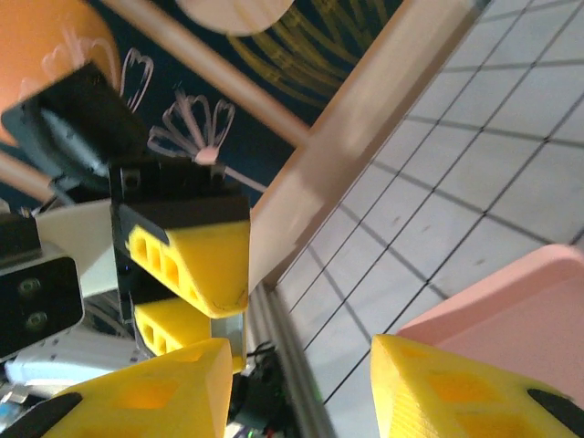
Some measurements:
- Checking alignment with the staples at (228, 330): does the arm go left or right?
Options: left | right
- left
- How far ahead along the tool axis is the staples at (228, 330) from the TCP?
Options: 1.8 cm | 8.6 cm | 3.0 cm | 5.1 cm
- 5.1 cm
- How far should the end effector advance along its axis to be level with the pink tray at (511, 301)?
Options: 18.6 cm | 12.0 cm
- 18.6 cm
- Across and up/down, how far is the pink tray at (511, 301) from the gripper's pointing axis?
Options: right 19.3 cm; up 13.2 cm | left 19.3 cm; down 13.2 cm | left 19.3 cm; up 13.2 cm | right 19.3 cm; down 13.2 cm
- right 19.3 cm; down 13.2 cm
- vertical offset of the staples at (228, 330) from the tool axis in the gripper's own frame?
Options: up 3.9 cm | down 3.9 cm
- down 3.9 cm
